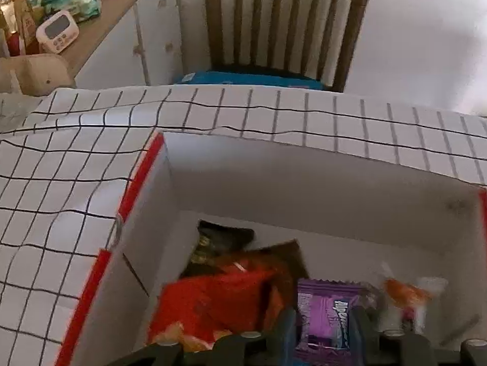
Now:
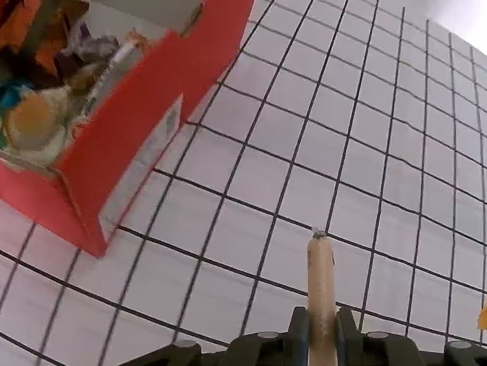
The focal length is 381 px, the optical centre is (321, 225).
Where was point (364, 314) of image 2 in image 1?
out of view
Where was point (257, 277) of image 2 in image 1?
out of view
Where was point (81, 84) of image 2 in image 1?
hidden
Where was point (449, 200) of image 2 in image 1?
out of view
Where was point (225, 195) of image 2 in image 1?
out of view
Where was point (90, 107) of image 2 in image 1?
out of view
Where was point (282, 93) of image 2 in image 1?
hidden
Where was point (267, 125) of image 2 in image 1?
out of view
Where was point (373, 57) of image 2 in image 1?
out of view
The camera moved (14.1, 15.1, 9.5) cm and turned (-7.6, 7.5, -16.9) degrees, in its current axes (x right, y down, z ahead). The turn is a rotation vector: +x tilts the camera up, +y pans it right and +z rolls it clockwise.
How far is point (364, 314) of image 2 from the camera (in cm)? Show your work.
In image 1: out of view, so can't triangulate
Depth by eye ≈ 25.1 cm
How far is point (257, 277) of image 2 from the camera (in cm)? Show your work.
In image 1: out of view, so can't triangulate
Depth by eye ≈ 23.3 cm
